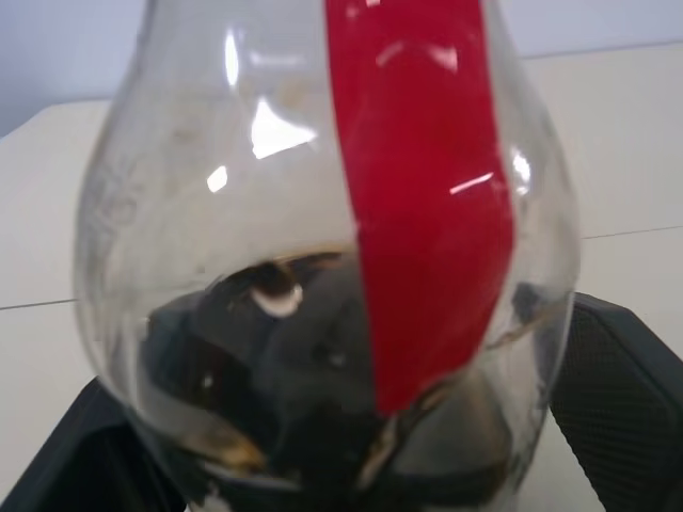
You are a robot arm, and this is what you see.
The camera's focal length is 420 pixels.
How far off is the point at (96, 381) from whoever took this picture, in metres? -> About 0.074 metres.
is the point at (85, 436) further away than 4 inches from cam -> No.
